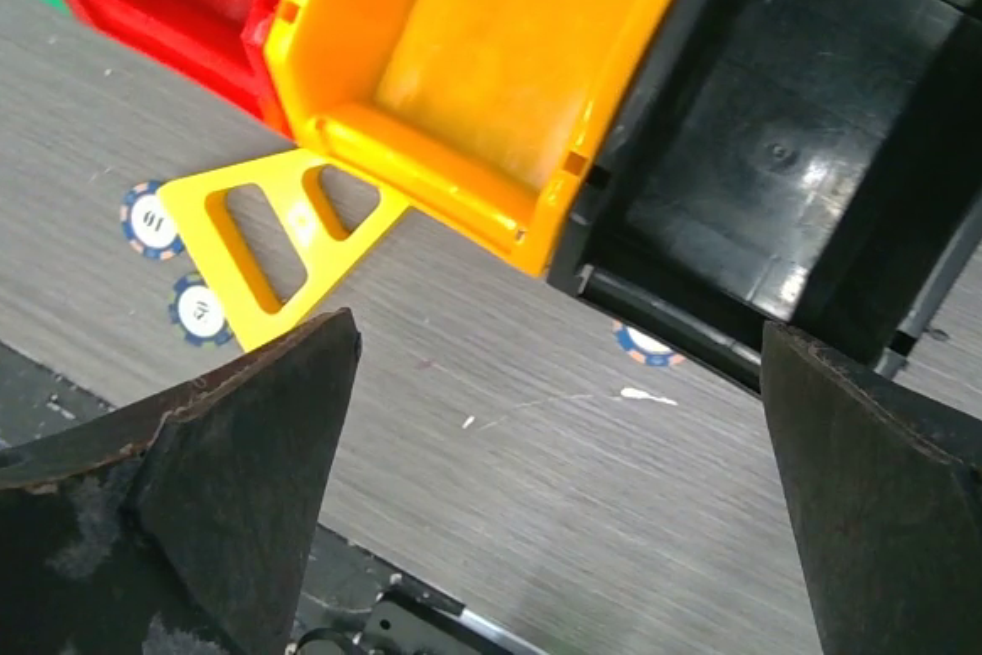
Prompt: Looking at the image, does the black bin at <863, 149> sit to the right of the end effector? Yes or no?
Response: Yes.

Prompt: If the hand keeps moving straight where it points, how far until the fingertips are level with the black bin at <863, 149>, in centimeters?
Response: 14.0 centimeters.

